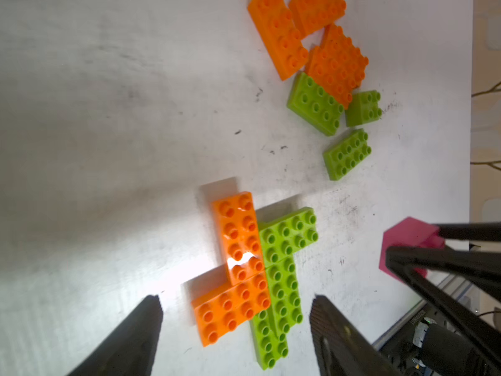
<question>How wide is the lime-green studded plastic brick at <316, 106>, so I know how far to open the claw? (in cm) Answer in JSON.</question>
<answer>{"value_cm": 3.1}</answer>
